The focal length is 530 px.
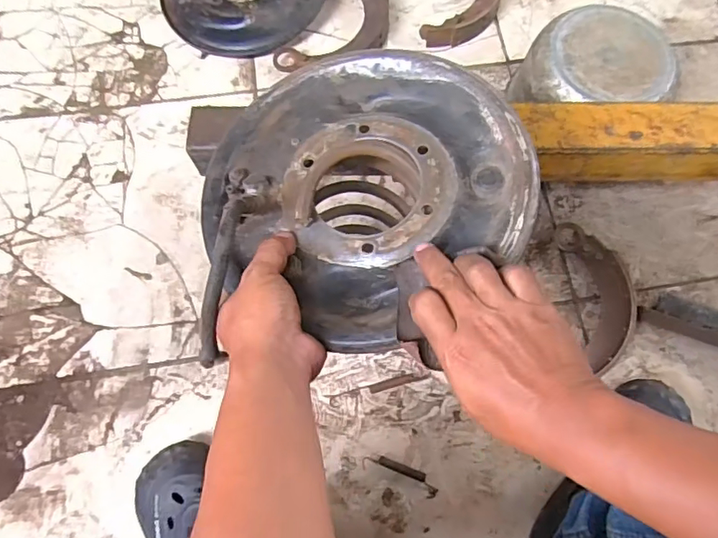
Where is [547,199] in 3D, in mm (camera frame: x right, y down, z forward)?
(275, -102, 751)

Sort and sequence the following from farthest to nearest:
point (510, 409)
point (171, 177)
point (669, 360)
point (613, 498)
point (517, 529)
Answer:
point (171, 177) → point (669, 360) → point (517, 529) → point (510, 409) → point (613, 498)

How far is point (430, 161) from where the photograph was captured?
434mm

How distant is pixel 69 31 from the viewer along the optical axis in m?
0.862

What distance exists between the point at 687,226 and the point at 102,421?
32.41 inches

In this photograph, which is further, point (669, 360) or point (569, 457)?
point (669, 360)

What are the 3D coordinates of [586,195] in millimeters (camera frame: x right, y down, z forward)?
(335, -108, 752)

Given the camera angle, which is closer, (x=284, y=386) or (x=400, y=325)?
(x=284, y=386)

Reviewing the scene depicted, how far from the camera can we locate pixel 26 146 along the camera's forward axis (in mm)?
804

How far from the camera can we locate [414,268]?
1.286 feet

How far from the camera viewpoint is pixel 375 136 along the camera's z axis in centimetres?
45.1

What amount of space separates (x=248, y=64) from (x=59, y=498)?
64.0 centimetres

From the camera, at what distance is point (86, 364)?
2.290 feet

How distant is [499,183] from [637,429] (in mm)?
226

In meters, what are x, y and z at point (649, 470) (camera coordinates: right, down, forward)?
(0.145, 0.101, 0.252)

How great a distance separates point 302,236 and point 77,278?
0.447 metres

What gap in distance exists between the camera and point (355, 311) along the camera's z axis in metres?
0.411

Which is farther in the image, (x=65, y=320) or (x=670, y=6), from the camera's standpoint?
(x=670, y=6)

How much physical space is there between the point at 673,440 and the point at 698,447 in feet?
0.036

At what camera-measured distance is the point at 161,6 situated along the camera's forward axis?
33.98 inches

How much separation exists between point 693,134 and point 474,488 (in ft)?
1.636

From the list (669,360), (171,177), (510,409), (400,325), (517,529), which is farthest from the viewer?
(171,177)

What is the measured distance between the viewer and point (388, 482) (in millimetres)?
630
